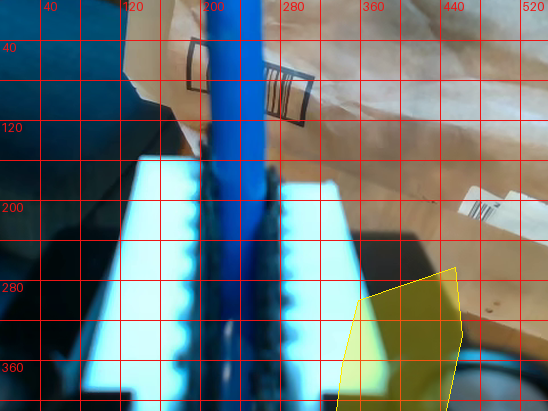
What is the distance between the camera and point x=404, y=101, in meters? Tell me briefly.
0.394 metres, roughly.
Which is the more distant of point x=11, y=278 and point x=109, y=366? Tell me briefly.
Point x=11, y=278 is deeper.
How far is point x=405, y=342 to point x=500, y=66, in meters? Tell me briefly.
Straight line: 0.325 metres.
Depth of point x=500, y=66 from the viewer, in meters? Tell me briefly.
Point x=500, y=66 sits about 0.372 metres away.
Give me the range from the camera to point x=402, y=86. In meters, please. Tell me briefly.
It's about 0.391 metres away.
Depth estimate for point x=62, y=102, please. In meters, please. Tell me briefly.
1.047 metres, roughly.
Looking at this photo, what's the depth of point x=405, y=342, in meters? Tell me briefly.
Somewhere near 0.078 metres.
